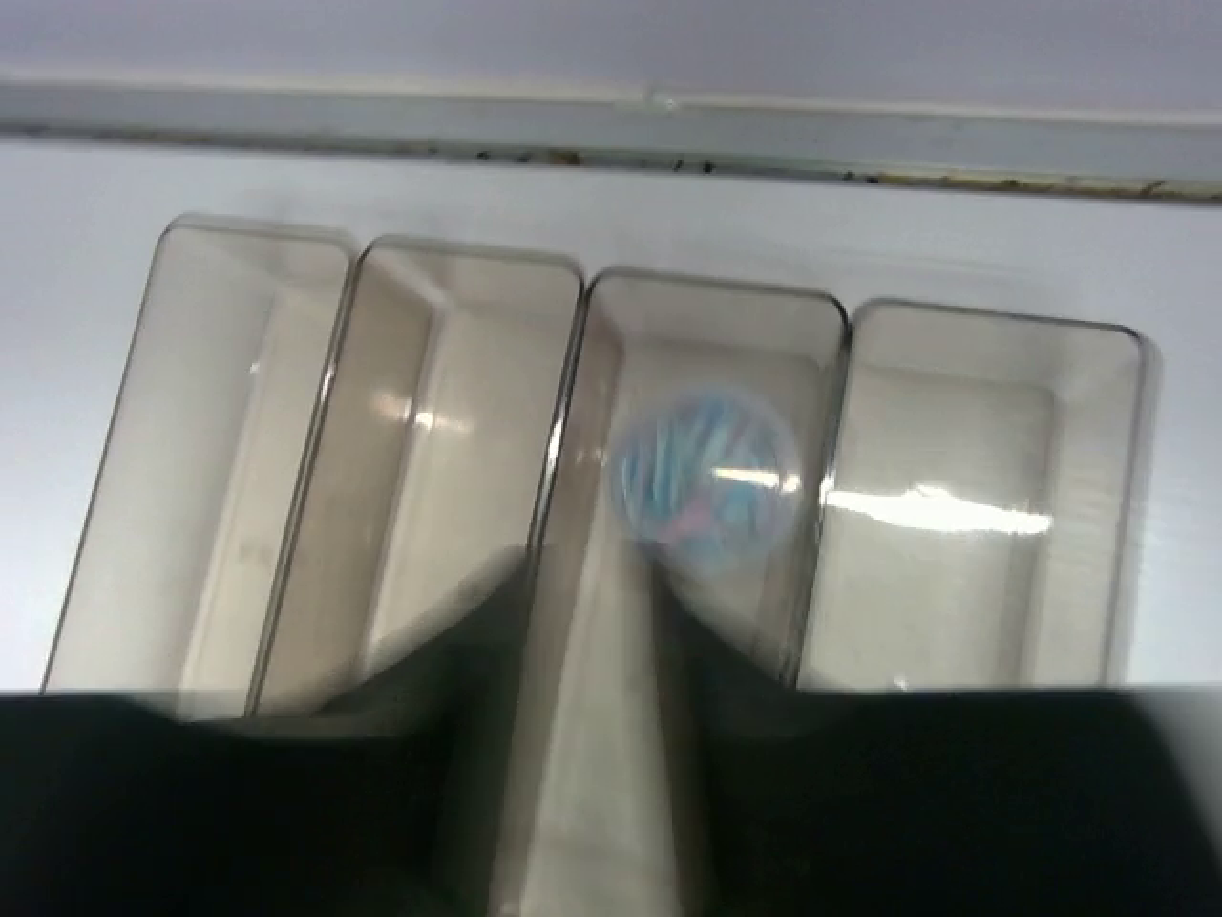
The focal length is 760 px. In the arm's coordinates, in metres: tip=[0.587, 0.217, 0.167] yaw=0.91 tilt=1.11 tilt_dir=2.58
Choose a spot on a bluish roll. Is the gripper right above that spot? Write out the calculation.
Bluish roll: pixel (707, 472)
Where the gripper would land: (671, 594)
Error right in the picture ≈ 0.018 m
Error up in the picture ≈ 0.032 m
Picture right, in the arm's axes = (cos(yaw), sin(yaw)) = (cos(0.91), sin(0.91)) = (0.614, 0.790)
Picture up, in the arm's axes = (-sin(yaw), cos(yaw)) = (-0.790, 0.614)
Move = error right × picture right + error up × picture up = 0.018 × (0.614, 0.790) + 0.032 × (-0.790, 0.614) = (-0.014, 0.034) m
New position = tip + move = (0.587, 0.217) + (-0.014, 0.034) = (0.573, 0.251) m
Distance to move = √((-0.014)² + 0.034²) = 0.037 m
Lined up (within 0.02 m)? 0.037 ≥ 0.02, so no
